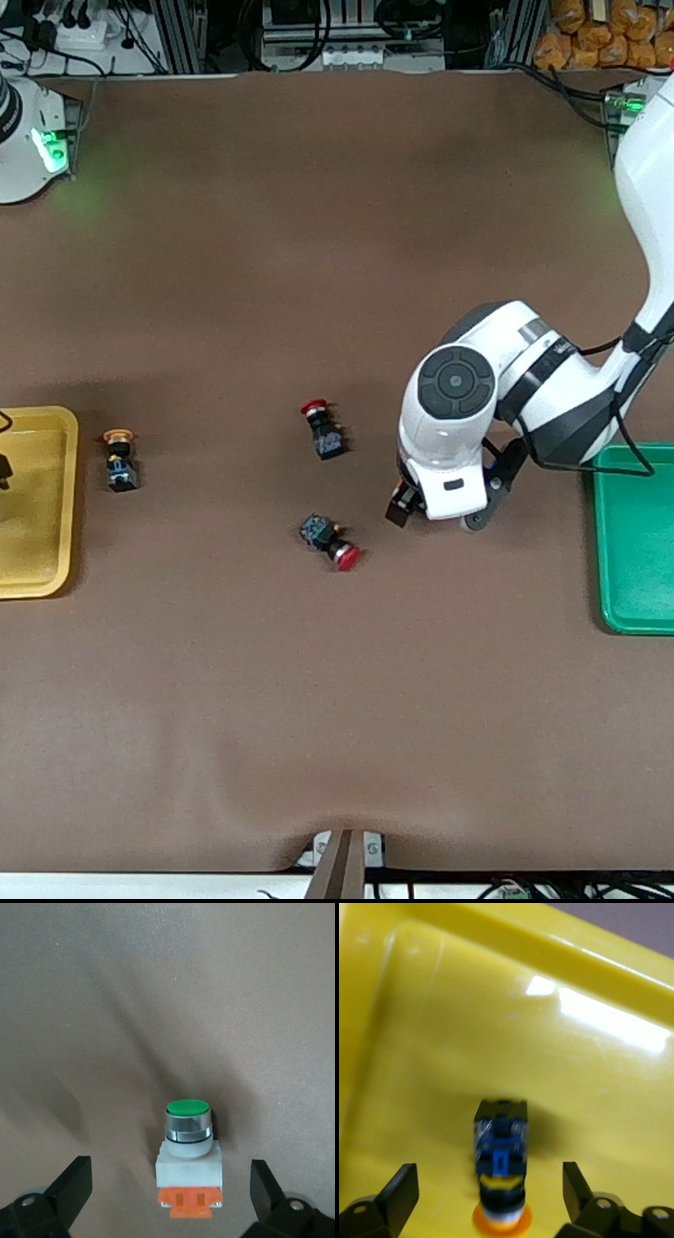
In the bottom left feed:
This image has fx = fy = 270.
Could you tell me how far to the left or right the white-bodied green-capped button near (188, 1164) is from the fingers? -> right: 1.0 centimetres
